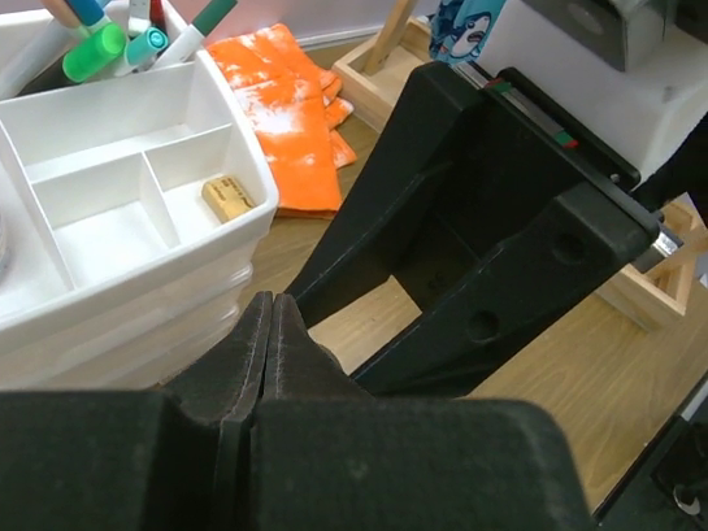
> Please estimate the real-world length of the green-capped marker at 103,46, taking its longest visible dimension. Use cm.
about 4.0 cm
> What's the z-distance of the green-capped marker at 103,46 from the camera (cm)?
about 27.3 cm
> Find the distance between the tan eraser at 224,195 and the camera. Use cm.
about 33.2 cm
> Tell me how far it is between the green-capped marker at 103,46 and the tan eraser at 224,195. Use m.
about 0.112 m
